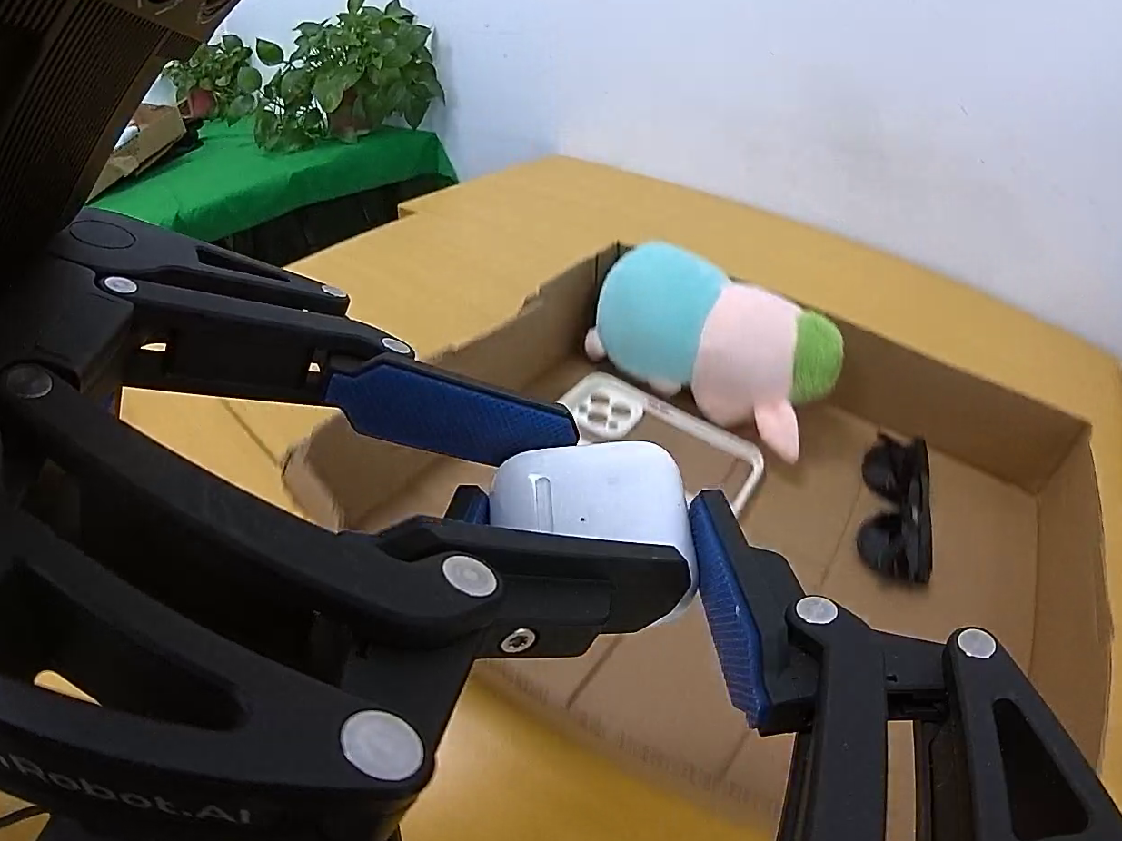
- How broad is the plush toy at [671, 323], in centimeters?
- 8.4 cm
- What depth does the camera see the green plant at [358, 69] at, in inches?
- 38.5 in
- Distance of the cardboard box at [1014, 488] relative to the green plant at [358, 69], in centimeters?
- 125.3 cm
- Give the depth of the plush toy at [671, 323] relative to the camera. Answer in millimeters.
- 383 mm
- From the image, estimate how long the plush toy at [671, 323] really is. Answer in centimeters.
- 17.6 cm
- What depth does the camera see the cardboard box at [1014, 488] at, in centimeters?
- 35.7 cm
